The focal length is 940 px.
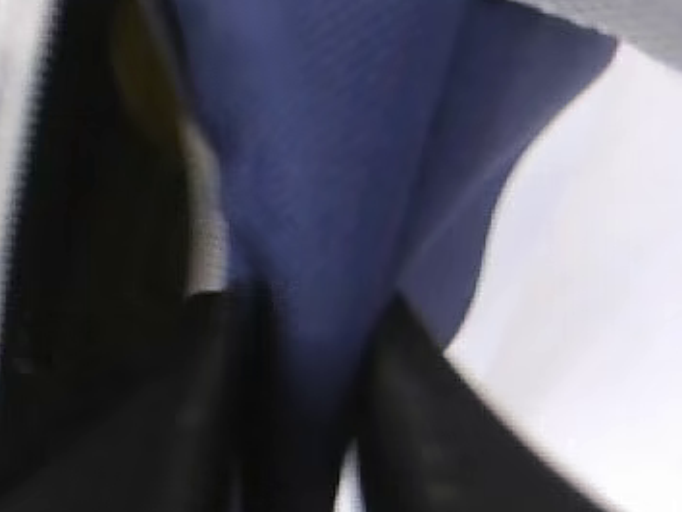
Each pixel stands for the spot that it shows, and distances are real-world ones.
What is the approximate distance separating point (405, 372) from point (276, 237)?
2.1 cm

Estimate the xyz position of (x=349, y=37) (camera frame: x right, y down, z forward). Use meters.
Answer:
(0.001, -0.024, 0.102)

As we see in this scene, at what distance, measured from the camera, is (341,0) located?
101 millimetres

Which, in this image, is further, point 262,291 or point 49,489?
point 262,291

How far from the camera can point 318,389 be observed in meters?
0.104

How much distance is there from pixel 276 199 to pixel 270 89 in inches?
0.48

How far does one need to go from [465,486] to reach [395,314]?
0.032 meters

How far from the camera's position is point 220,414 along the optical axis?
91 mm

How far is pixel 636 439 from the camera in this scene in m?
0.316

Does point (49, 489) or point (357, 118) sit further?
point (357, 118)

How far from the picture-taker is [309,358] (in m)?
0.104

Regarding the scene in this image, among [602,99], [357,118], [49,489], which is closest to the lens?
[49,489]

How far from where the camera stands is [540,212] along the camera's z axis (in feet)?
1.057

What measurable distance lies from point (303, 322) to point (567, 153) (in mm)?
234

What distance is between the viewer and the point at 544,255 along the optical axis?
12.69 inches

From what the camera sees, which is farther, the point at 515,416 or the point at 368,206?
the point at 515,416

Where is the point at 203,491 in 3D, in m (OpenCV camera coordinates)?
(-0.011, 0.019, 0.080)

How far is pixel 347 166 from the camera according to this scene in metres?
0.103

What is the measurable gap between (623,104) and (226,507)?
0.251m

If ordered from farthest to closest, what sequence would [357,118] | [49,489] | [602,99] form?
[602,99], [357,118], [49,489]

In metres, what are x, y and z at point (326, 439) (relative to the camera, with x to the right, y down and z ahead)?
(-0.002, 0.020, 0.106)

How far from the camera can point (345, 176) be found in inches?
4.07
